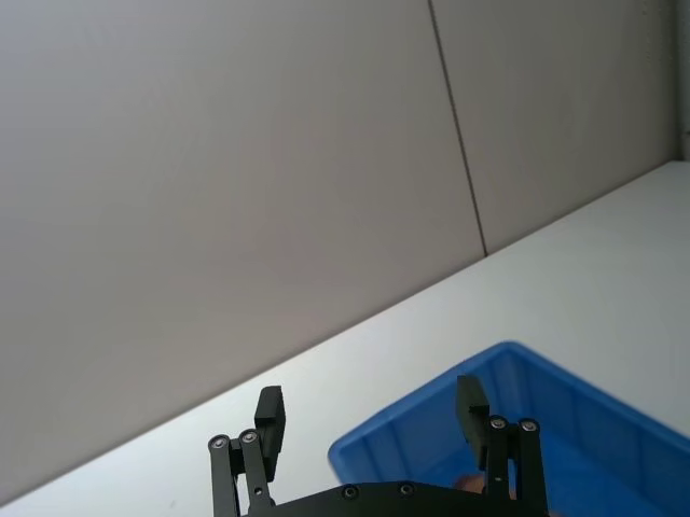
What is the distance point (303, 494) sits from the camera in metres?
0.36

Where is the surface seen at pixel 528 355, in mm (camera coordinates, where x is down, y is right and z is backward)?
(80, 140, -325)

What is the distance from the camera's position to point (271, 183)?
0.50 meters

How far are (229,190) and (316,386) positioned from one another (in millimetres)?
246

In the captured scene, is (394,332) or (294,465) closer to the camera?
(294,465)

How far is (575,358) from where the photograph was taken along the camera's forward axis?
15.96 inches

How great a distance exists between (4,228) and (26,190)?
4.3cm

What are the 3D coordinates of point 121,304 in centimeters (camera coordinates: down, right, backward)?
(5.8, -24.9, -46.6)

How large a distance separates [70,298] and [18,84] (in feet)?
0.70

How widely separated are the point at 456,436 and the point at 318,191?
12.55 inches

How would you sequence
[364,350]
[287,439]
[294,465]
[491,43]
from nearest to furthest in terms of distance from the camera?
[294,465] → [287,439] → [364,350] → [491,43]

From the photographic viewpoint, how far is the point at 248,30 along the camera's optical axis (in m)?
0.46

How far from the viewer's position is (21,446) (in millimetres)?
454

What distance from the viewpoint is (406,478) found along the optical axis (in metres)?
0.32

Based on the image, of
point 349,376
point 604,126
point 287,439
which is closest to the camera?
point 287,439

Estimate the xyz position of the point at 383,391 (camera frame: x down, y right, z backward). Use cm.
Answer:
(14.6, 3.8, -44.5)

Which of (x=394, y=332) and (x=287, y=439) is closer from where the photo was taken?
(x=287, y=439)

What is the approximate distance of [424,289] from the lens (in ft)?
2.04

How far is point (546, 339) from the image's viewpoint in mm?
441

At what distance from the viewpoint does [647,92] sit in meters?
0.71

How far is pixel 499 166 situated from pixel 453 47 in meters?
0.18

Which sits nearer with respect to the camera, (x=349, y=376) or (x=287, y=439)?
(x=287, y=439)

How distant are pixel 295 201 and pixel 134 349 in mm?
252
